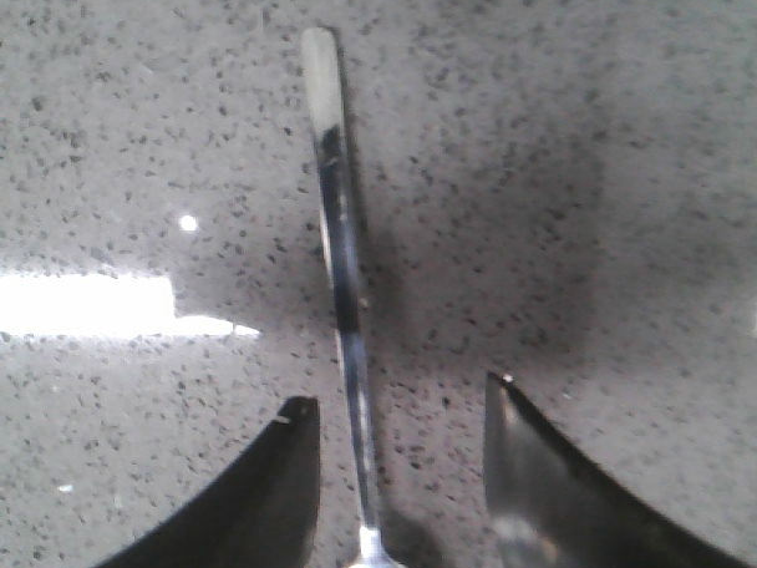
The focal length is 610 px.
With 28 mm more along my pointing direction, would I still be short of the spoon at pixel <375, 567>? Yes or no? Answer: Yes.
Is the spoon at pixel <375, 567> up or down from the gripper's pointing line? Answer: Down.
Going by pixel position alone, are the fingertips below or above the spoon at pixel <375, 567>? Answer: Above.
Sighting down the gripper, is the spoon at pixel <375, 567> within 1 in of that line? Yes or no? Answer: No.
